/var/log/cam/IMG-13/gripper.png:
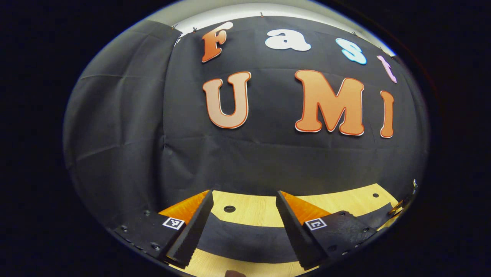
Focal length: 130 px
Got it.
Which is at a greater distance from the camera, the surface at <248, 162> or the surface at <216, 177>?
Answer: surface at <216, 177>
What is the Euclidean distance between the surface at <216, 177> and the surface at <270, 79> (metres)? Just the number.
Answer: 0.616
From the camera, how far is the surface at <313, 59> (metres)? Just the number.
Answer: 0.313
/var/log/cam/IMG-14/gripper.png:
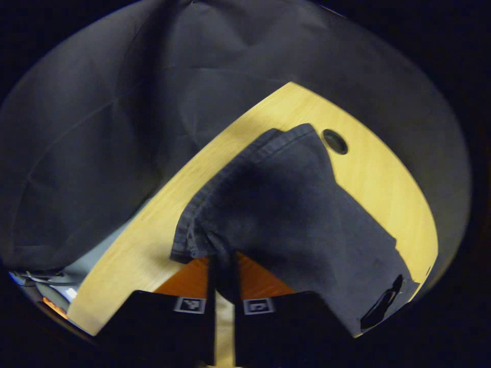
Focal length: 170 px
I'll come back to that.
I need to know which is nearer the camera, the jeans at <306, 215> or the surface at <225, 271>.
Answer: surface at <225, 271>
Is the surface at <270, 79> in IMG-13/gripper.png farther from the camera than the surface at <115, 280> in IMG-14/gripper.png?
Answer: yes
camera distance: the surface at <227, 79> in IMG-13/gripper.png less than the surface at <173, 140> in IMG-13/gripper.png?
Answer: yes
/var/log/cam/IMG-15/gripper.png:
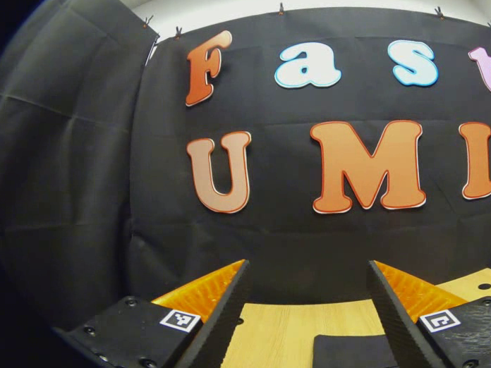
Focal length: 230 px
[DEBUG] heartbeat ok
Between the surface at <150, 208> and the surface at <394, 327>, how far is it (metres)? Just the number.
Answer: 0.962
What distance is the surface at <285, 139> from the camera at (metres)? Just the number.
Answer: 0.729
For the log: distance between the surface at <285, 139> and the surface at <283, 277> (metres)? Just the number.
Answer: 0.574
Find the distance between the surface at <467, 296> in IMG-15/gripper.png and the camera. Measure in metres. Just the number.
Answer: 0.395
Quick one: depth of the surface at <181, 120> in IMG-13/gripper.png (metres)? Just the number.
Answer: 0.598
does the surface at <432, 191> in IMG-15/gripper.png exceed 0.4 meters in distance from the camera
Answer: yes
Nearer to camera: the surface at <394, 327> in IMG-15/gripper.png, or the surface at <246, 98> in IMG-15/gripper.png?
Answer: surface at <394, 327> in IMG-15/gripper.png
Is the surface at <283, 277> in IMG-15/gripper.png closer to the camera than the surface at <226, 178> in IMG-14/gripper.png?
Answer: no
